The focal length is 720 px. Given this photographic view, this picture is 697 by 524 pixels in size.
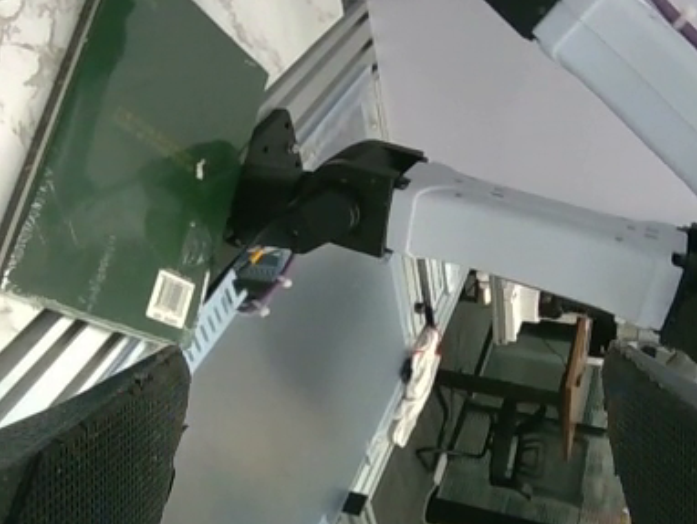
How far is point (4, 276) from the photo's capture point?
381 mm

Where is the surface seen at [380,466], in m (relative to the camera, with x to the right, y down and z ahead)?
(0.046, 0.287, 0.998)

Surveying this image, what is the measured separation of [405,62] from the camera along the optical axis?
31.58 inches

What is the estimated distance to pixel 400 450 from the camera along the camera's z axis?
12.144 feet

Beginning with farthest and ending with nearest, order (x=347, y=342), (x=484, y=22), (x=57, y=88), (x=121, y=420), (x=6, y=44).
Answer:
(x=347, y=342) > (x=484, y=22) > (x=57, y=88) > (x=6, y=44) > (x=121, y=420)

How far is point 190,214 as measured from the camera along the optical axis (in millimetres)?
489

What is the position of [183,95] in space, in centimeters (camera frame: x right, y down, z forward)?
(-10.8, -10.9, 47.8)

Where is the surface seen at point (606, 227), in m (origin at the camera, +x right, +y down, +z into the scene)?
(0.167, -0.022, 0.449)

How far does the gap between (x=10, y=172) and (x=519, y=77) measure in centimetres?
53.7

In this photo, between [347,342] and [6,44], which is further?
[347,342]

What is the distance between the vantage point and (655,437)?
114 millimetres

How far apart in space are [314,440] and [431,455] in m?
3.642

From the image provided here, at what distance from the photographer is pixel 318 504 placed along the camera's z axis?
32.05 inches

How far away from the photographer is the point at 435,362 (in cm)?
113.0

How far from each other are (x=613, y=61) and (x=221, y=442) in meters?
0.431

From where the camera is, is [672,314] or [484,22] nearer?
[672,314]

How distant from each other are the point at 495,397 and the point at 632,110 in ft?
12.544

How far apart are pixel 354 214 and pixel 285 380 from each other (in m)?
0.273

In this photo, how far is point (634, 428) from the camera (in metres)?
0.124

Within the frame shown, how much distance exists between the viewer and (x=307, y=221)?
502 mm

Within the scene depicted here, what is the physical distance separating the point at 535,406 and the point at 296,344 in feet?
12.214

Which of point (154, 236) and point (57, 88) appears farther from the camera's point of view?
point (154, 236)

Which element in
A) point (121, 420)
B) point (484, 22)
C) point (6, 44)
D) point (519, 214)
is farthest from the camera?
point (484, 22)
